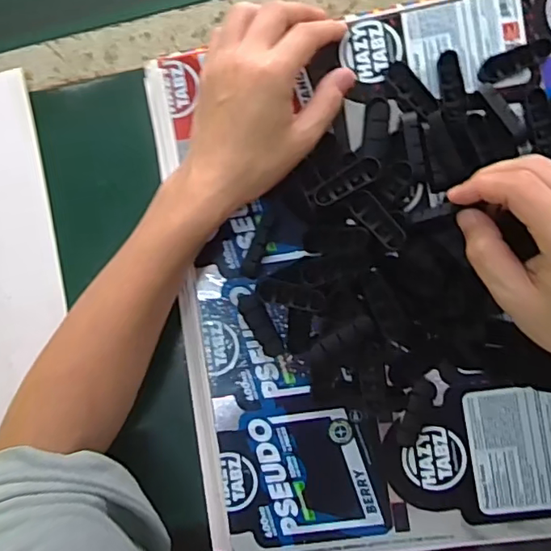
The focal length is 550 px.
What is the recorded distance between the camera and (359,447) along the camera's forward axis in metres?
0.389

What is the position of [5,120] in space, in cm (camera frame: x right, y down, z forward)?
(-21.1, -12.1, 42.7)

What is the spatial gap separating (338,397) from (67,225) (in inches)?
9.83

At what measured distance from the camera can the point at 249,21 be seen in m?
0.366

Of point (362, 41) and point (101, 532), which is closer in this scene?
point (101, 532)

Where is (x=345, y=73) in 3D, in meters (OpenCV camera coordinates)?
(0.048, -0.140, 0.378)

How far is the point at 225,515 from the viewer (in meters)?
0.401

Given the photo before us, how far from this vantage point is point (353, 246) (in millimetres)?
369

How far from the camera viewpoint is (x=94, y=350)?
1.178 ft

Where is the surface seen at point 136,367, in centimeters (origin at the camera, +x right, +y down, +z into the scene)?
(-9.8, 6.5, 38.6)

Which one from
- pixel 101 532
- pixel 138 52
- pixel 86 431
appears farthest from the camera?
pixel 138 52

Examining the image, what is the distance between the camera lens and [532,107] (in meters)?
0.369

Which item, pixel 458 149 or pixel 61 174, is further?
pixel 61 174

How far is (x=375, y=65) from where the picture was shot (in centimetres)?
38.8

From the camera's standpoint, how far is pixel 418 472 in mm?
382

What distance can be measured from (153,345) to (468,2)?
1.073 ft

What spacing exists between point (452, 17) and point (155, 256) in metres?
0.262

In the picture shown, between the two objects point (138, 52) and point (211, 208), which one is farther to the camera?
point (138, 52)

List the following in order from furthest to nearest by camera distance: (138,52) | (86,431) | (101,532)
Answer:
(138,52)
(86,431)
(101,532)

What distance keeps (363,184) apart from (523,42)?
15.0cm

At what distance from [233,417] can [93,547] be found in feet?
0.405

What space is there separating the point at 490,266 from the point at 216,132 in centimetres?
19.0

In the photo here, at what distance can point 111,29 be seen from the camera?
422mm
